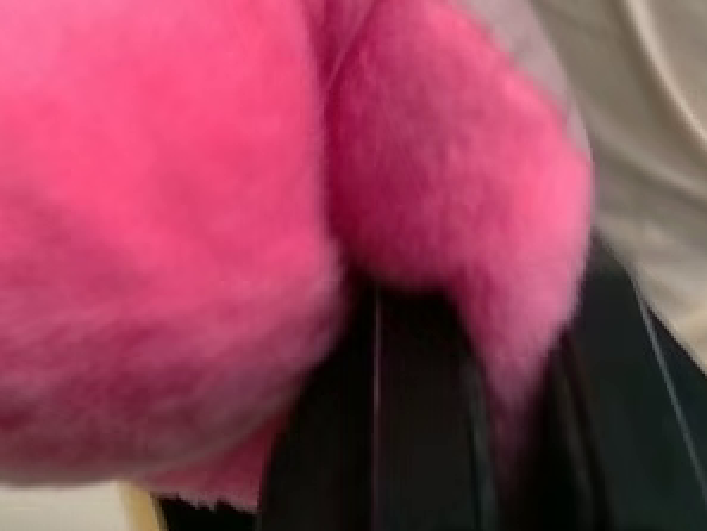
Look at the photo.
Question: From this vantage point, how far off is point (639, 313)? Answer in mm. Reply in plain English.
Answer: The camera is 70 mm from point (639, 313).

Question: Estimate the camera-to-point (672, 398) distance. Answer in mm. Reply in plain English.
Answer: Point (672, 398) sits about 65 mm away.

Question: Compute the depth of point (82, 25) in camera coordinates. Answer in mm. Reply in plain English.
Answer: I'd say 62 mm.

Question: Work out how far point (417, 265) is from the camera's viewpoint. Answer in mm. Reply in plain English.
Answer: Looks like 67 mm.

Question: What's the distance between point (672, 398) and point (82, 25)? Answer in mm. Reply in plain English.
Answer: Best guess: 47 mm.

